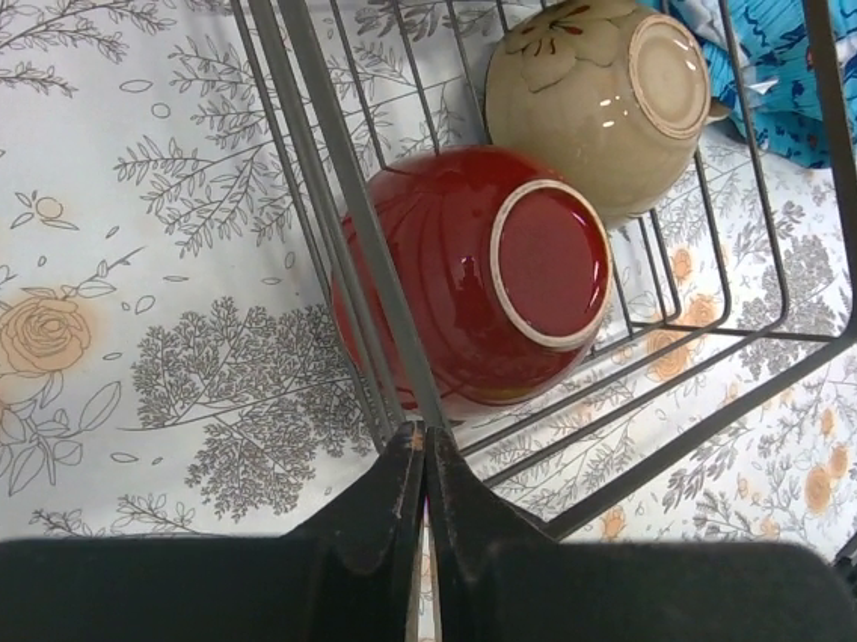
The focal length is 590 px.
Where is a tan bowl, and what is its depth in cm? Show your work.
Pixel: (598, 83)
Endpoints: (510, 30), (692, 155)
Size in the image = sqrt((692 - 510)^2 + (155 - 30)^2) = 221 px
Real size ≈ 10.0 cm
Distance = focal length * real size / size in the image = 590 * 10.0 / 221 = 26.7 cm
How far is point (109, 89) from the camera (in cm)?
21.4
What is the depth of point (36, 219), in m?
0.202
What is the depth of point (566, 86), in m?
0.248
